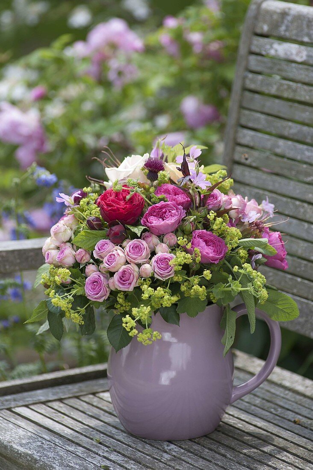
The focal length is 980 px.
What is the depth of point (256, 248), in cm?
132.8
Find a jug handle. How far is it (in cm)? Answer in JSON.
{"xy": [270, 359], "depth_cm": 141.2}
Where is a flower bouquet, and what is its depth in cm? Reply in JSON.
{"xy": [159, 249], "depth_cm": 128.2}
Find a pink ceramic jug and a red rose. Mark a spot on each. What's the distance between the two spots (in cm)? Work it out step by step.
Pink ceramic jug: pixel (181, 377), depth ≈ 134.4 cm
Red rose: pixel (120, 206), depth ≈ 128.0 cm
Gap in the image plane ≈ 24.7 cm
Depth gap = 134.4 − 128.0 = 6.4 cm
Total distance = √(gap in the image plane² + depth gap²) = √(24.7² + 6.4²) = 25.5 cm
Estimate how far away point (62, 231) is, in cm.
133.0
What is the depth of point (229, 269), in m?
1.326
